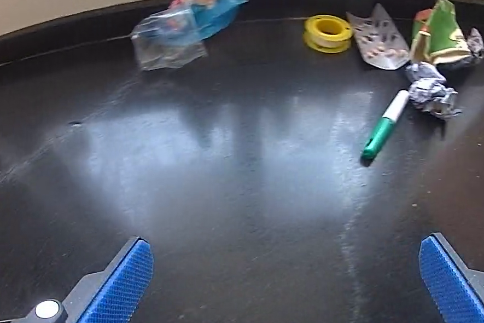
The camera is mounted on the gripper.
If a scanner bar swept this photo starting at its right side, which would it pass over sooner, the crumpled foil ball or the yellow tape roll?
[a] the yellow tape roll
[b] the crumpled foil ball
b
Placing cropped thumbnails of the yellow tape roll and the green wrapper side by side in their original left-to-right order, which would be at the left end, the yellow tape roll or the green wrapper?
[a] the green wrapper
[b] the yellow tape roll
b
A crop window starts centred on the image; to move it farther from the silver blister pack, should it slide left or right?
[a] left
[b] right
a
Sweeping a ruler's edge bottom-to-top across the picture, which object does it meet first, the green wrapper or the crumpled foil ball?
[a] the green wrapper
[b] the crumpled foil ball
b
